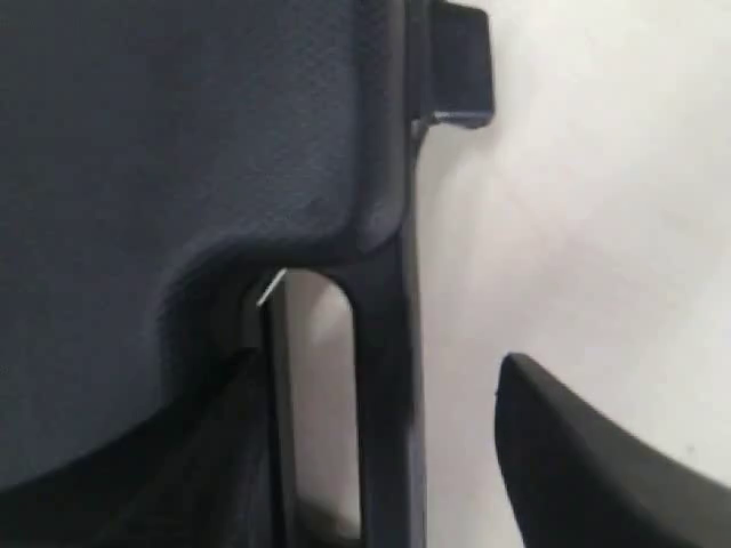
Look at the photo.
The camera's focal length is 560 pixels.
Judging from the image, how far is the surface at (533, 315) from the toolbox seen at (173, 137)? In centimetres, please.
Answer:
10.5
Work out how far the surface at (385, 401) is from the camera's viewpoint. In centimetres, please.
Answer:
12.1
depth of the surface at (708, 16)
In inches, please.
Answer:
5.5
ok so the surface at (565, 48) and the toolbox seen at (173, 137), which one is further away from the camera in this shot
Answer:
surface at (565, 48)
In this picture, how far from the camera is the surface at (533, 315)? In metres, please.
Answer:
0.156
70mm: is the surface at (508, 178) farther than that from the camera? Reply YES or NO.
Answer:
YES
